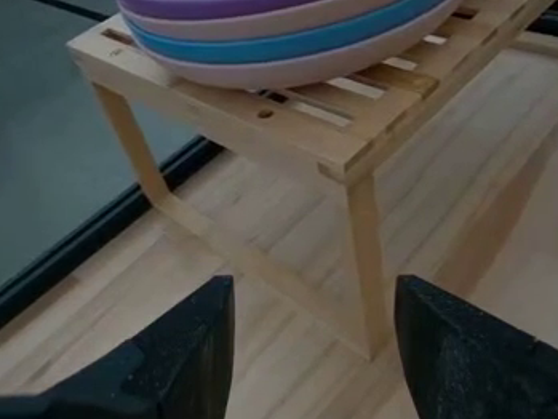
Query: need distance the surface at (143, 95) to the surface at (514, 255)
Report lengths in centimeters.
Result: Best guess: 27.3 centimeters.
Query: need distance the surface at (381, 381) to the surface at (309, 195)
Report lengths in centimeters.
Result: Best guess: 18.0 centimeters.
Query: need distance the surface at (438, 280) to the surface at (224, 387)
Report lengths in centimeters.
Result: Best guess: 29.7 centimeters.
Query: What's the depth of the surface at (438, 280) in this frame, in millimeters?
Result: Roughly 364 millimeters from the viewpoint.
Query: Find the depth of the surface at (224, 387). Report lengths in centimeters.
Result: Around 9.4 centimeters.
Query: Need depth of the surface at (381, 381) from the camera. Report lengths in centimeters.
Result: Depth: 32.0 centimeters.
